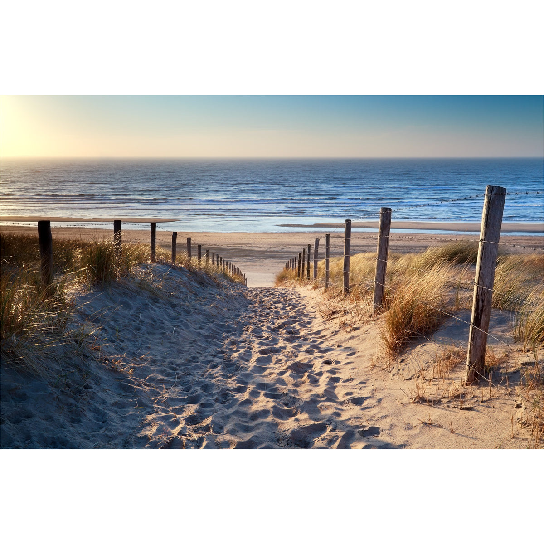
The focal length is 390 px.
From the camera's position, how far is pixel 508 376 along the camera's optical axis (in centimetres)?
351

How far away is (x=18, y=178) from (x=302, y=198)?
55223mm

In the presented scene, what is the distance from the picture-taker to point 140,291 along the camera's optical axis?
6.38 m

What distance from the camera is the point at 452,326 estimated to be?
4691 mm

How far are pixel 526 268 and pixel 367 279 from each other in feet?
9.98

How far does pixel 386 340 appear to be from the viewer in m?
4.83

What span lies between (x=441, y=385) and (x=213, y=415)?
220cm

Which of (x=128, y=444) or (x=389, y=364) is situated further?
(x=389, y=364)

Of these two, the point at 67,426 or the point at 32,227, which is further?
the point at 32,227

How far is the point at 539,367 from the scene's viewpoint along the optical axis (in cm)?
346

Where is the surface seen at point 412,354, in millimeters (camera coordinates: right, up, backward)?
(1612, -942, -4508)

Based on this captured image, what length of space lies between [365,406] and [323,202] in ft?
150

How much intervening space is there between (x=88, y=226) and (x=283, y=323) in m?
26.3

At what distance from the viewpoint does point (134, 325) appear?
5.34 meters

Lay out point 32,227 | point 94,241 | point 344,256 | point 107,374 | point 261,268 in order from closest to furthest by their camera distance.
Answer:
point 107,374, point 94,241, point 344,256, point 261,268, point 32,227

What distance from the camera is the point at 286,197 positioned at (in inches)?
2133

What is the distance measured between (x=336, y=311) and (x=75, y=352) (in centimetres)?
454

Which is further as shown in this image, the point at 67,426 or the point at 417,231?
the point at 417,231

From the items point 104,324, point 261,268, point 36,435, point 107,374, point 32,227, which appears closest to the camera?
point 36,435

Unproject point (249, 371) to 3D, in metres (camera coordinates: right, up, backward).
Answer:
(-0.27, -1.18, -4.68)

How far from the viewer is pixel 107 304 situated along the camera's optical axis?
541cm

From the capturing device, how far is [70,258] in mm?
7430

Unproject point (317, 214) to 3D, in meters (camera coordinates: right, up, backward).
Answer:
(4.57, 5.79, -39.44)
